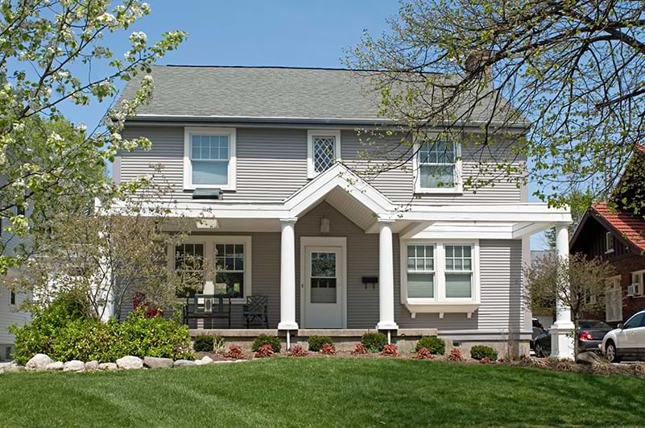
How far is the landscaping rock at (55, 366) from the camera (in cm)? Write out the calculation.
Edge pixels: (45, 366), (63, 366)
Actual span ≈ 31.1 cm
Apparent span = 63 − 45 = 18 px
Focal length ≈ 830 px
Depth = focal length × actual span / apparent span = 830 × 31.1 / 18 = 1434.1 cm
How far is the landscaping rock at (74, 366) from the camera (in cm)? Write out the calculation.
Edge pixels: (63, 365), (85, 365)
Actual span ≈ 37.3 cm
Apparent span = 85 − 63 = 22 px
Depth = focal length × actual span / apparent span = 830 × 37.3 / 22 = 1407.2 cm
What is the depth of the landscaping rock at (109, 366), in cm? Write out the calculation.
Edge pixels: (98, 366), (117, 367)
Actual span ≈ 33.6 cm
Apparent span = √((117 − 98)² + (367 − 366)²) = 19 px
Depth = focal length × actual span / apparent span = 830 × 33.6 / 19 = 1467.8 cm
